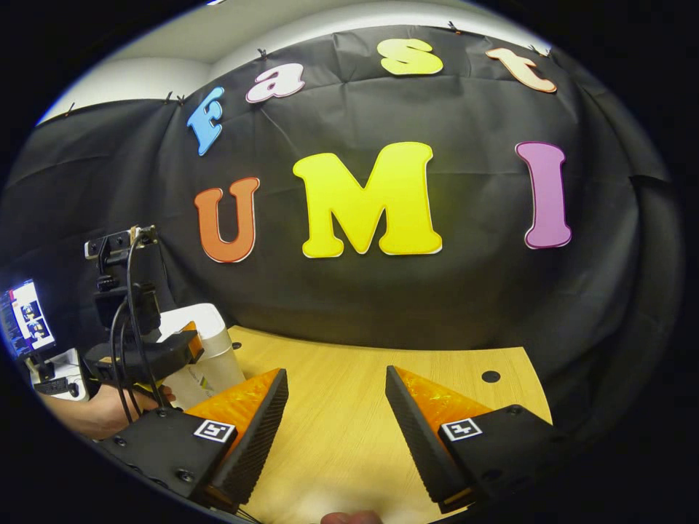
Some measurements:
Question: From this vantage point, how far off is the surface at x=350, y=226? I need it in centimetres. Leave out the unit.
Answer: 58.8

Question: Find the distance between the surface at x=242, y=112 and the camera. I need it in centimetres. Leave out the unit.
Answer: 61.5

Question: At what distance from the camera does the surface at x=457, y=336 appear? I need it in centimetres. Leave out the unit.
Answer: 60.9

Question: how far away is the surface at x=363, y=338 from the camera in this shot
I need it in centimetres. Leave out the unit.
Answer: 69.6

